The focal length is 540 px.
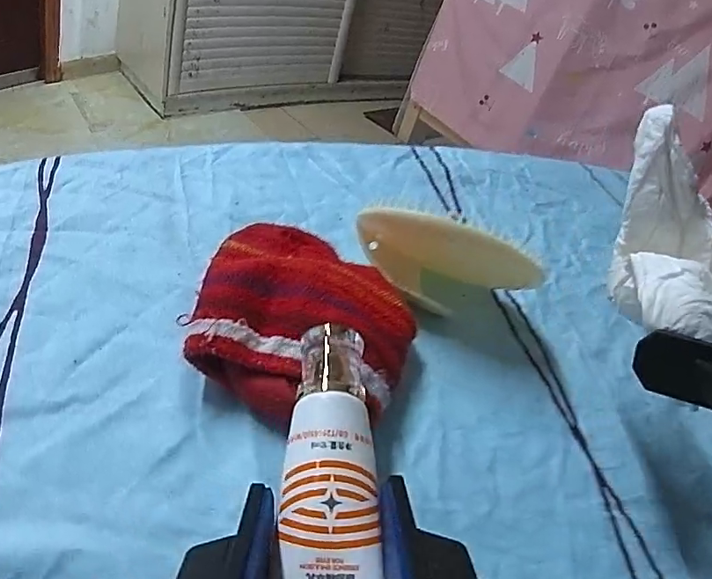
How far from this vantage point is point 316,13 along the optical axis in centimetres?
197.5

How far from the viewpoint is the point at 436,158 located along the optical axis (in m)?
0.329

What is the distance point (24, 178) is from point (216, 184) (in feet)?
0.315

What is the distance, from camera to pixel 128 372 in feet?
0.527

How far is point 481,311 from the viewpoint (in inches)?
9.05

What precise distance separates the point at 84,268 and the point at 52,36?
235.9 centimetres

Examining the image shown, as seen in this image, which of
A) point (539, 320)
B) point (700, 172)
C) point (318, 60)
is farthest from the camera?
point (318, 60)

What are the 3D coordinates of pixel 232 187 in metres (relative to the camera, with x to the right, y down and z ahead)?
(-0.058, -0.050, 0.252)

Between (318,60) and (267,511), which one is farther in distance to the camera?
(318,60)

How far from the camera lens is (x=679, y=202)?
160mm

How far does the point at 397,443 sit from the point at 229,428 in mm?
54

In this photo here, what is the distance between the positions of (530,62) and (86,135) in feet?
4.859

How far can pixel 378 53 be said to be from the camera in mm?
2352

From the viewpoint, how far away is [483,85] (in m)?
1.586

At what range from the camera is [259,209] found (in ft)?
0.798

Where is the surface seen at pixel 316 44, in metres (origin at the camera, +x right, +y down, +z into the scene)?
(-0.149, -1.024, 2.083)

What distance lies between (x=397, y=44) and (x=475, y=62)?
925 millimetres

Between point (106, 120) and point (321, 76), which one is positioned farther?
point (321, 76)

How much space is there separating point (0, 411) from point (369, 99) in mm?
2488

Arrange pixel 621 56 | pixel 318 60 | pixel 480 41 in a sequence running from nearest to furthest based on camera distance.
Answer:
1. pixel 621 56
2. pixel 480 41
3. pixel 318 60

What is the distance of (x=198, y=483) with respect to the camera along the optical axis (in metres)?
0.139

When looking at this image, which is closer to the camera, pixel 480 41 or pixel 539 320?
pixel 539 320

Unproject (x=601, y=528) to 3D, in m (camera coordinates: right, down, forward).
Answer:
(0.087, 0.079, 0.160)
